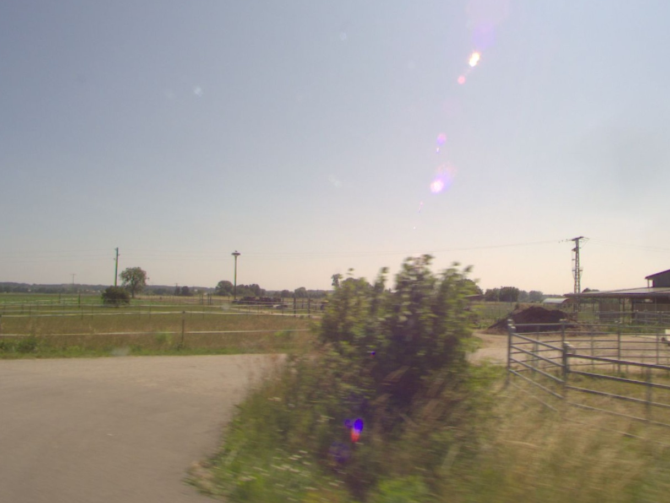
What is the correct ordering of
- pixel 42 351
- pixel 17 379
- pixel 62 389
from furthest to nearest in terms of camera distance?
pixel 42 351 > pixel 17 379 > pixel 62 389

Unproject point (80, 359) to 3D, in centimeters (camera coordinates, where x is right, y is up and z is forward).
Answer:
(-594, -246, 1341)

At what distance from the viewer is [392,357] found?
5.44 m

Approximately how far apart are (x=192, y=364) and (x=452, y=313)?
884 centimetres

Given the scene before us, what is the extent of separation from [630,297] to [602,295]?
4312mm

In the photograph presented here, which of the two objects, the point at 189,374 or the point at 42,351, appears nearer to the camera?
the point at 189,374

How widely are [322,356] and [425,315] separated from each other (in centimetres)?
162

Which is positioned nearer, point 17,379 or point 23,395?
point 23,395

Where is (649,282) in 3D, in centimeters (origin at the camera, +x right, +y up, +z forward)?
(3658, -346, 5913)

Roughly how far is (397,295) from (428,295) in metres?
0.36

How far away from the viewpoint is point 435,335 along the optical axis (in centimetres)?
611

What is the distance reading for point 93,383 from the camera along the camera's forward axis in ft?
31.2

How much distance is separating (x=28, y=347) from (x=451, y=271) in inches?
544

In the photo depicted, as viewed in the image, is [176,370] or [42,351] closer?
[176,370]

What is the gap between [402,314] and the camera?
572 centimetres

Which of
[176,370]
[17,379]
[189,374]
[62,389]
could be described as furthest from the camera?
[176,370]

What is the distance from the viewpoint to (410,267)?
609 centimetres

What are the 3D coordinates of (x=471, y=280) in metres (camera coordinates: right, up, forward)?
(1.61, -0.33, 6.19)

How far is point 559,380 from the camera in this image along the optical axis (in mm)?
14923

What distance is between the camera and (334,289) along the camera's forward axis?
8.46m

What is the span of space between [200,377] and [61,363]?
3.52m

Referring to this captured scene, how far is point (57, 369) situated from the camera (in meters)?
11.2

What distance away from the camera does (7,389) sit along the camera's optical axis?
8.62 metres
